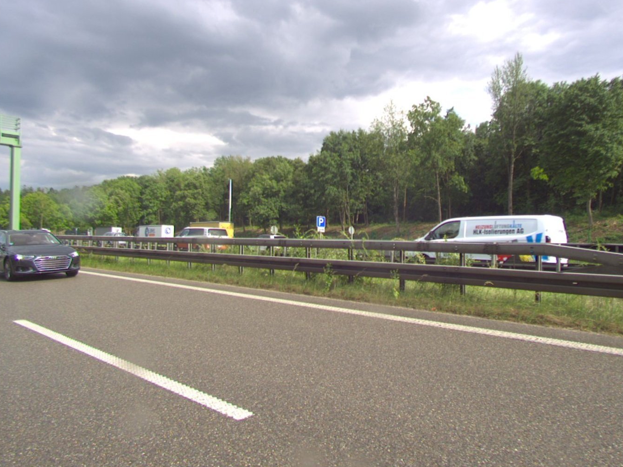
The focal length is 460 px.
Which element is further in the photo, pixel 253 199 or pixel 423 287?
pixel 253 199

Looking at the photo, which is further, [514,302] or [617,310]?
[514,302]

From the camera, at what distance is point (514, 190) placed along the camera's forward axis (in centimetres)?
5563

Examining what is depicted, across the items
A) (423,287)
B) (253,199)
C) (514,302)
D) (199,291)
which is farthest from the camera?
(253,199)

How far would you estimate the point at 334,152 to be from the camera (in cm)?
7028

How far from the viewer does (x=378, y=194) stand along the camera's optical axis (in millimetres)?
70861

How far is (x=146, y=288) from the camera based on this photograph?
38.1 ft

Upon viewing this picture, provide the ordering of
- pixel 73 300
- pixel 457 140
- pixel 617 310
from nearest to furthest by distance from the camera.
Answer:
pixel 617 310 → pixel 73 300 → pixel 457 140

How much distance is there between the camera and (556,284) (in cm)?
684

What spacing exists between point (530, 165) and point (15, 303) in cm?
5822

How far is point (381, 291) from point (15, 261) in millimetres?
11225

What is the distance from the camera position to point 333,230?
7860cm

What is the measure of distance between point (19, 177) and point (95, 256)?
15.4 m

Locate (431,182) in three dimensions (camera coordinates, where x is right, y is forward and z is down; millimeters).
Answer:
(15564, 59020, -6471)

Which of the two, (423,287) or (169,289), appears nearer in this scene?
(423,287)

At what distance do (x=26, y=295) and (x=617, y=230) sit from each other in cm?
1414

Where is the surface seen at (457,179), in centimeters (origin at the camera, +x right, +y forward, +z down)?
(1805, 5602, -641)

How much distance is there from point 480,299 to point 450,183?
62.7 meters

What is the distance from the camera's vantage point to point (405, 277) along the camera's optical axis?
866 centimetres

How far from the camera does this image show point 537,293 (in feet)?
26.0

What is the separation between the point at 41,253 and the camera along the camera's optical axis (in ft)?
47.4

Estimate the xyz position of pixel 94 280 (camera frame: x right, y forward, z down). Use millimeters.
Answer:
(-6263, 13818, 1321)

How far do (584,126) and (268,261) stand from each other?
31.2 m
